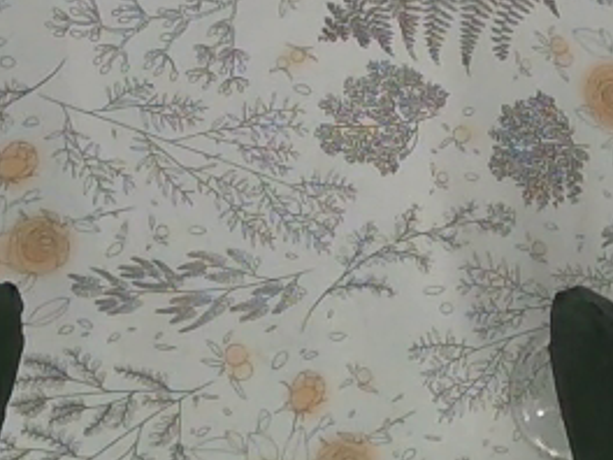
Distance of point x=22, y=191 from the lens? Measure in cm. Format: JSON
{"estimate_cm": 41.4}
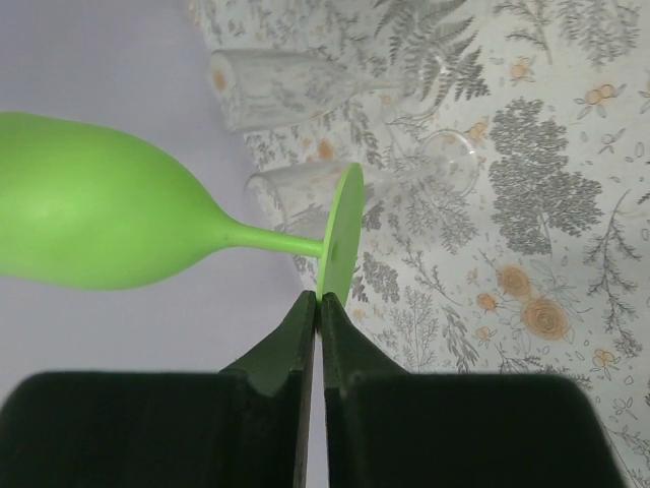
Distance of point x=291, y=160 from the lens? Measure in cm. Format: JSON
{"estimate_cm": 58.4}
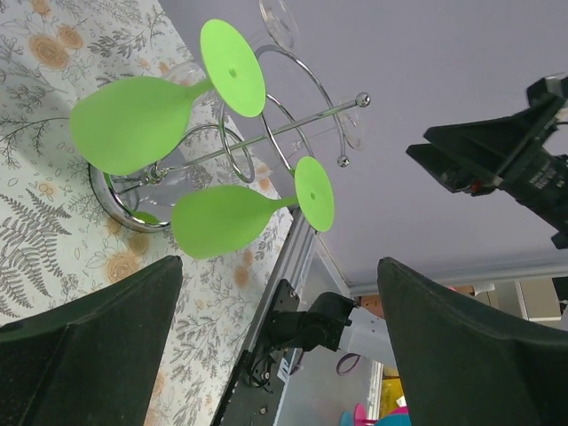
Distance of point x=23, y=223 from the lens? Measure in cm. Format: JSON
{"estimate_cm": 33.4}
